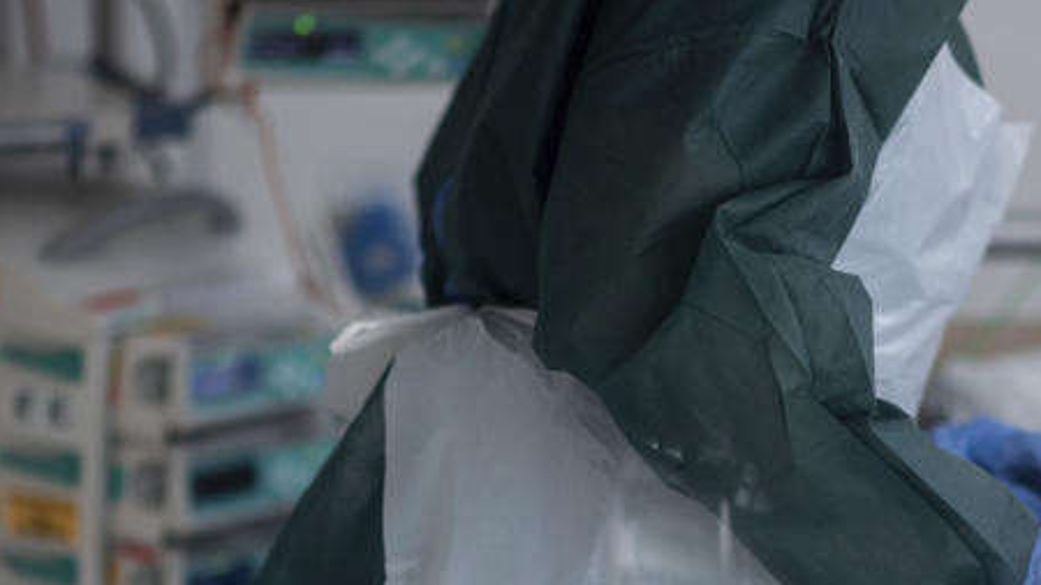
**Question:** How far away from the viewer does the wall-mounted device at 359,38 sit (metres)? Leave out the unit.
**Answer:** 2.60

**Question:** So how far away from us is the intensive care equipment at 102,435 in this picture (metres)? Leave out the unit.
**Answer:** 2.48

